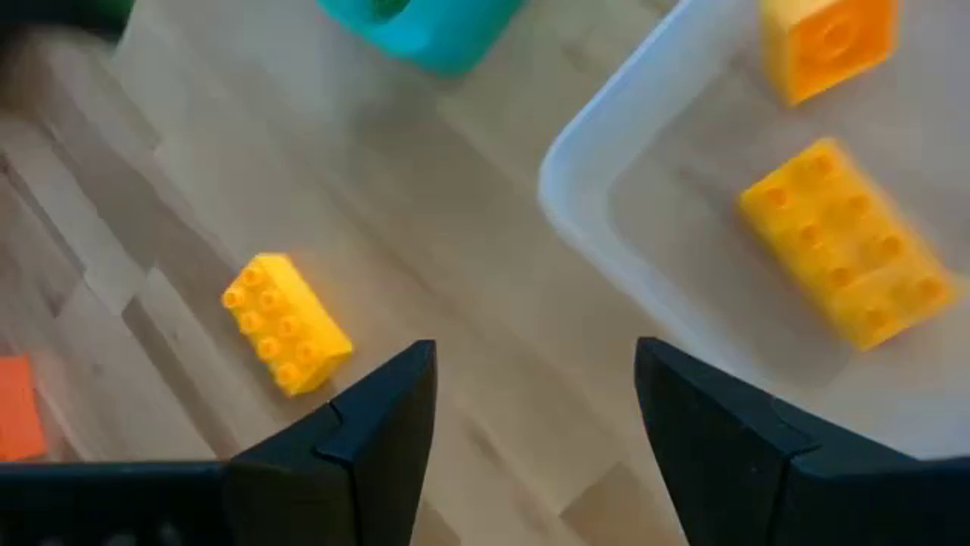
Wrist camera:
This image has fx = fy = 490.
If the yellow brick at <829, 37> were picked up and set down at the small yellow block at <294, 334>, it would have traveled across the image to the left.
The answer for where the small yellow block at <294, 334> is vertically in the image relative to the yellow brick at <829, 37> is down.
Pushing the small yellow block at <294, 334> to the yellow brick at <829, 37> moves it, in depth from the camera, closer
